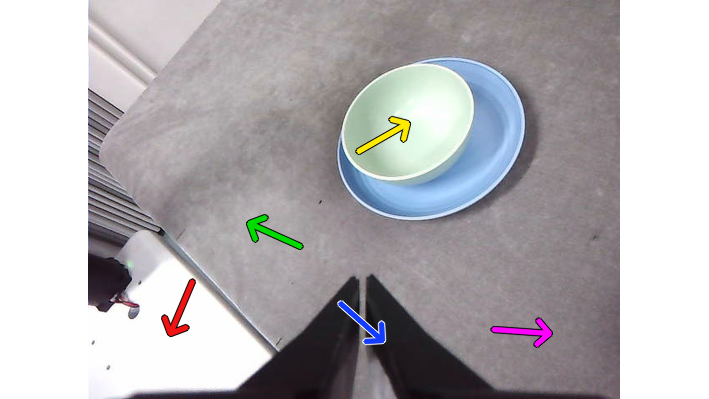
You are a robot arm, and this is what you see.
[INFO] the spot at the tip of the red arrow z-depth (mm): 450
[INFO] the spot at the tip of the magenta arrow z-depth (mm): 304
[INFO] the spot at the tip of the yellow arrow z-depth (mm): 440
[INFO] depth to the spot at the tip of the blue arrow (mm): 85
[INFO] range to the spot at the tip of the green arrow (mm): 477
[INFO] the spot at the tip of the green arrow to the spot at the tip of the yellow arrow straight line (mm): 233
